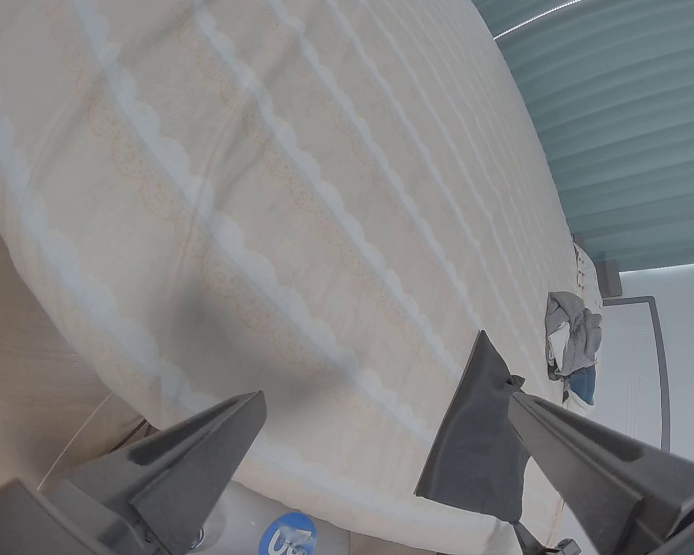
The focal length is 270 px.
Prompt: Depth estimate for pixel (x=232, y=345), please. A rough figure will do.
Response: It's 14 centimetres away.

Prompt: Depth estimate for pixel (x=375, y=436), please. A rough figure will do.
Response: It's 19 centimetres away.

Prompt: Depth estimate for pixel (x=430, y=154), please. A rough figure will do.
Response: It's 28 centimetres away.

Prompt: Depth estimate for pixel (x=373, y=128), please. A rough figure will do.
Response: It's 23 centimetres away.

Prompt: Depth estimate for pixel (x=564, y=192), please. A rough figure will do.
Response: It's 125 centimetres away.

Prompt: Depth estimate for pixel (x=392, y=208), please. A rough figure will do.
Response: It's 23 centimetres away.

